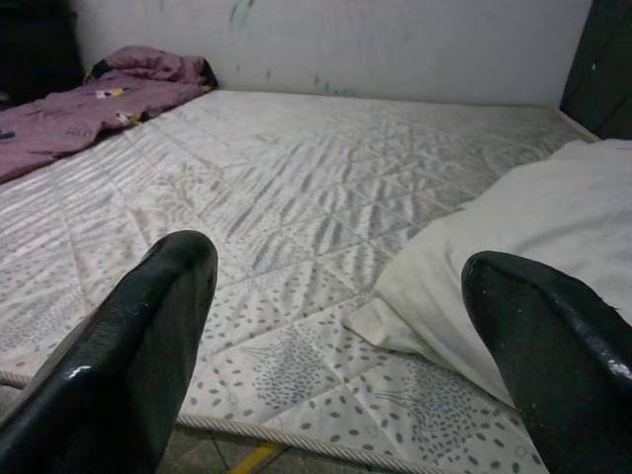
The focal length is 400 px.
From this vantage point, how far off is the surface at (339,441)? Give it in inches. Use a full sentence.
From the viewpoint of this photo, the surface at (339,441) is 13.6 inches away.
Give me the depth of the surface at (272,339). Give it in inches. Use a full sentence.
The distance between the camera and the surface at (272,339) comes out to 17.6 inches.
Is the surface at (275,241) farther from the camera than the surface at (59,198), or is it the other way around? Use a full sentence.
Checking the surface at (275,241) against the surface at (59,198), the farther from the camera turns out to be the surface at (59,198).
What is the Euclidean distance between the surface at (272,339) and the surface at (6,354)? Give it in inches. Use a full sentence.
The distance of the surface at (272,339) from the surface at (6,354) is about 11.1 inches.
what depth is the surface at (100,276) at
Give it in inches. Use a full sentence.
Along the camera's viewing axis, the surface at (100,276) is 21.4 inches out.
